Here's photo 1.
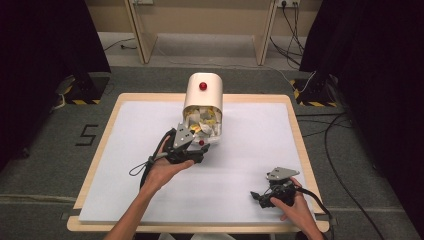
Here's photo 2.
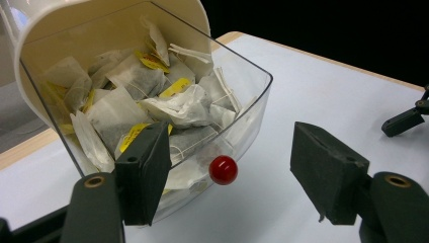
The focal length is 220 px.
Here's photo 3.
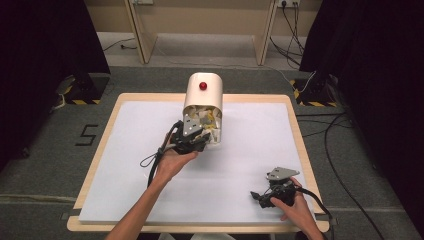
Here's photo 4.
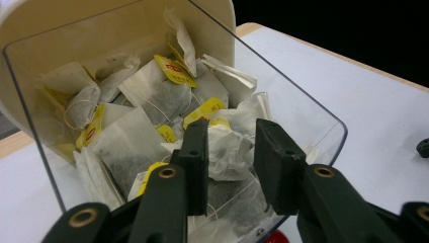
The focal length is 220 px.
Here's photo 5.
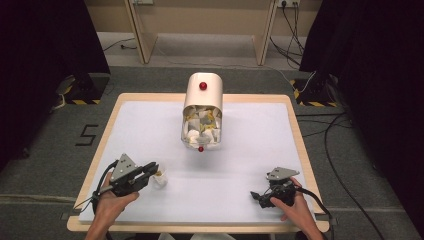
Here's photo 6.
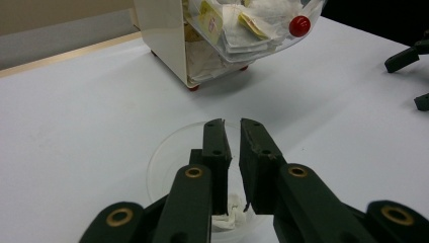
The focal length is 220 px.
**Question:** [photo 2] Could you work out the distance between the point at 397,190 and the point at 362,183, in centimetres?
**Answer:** 1.0

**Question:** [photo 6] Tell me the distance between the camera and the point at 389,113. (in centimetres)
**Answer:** 28.5

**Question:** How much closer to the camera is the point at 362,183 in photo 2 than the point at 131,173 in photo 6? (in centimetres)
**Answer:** 15.4

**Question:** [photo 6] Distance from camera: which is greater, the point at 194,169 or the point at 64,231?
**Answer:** point at 64,231

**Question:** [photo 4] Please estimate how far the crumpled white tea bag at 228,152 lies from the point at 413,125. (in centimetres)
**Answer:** 29.8

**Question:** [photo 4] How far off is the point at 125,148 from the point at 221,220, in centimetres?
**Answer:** 6.9

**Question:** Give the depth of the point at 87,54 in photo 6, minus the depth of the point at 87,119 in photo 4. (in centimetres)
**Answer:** 24.3

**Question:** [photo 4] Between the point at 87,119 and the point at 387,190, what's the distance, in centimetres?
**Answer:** 28.8

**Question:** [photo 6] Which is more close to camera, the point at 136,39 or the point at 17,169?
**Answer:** point at 17,169

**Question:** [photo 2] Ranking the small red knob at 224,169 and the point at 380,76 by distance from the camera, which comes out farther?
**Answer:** point at 380,76

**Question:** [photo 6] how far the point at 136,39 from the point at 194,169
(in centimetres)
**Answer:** 42.2

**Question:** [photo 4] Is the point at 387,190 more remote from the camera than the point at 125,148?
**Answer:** yes

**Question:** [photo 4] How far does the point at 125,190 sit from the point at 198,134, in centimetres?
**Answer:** 6.4

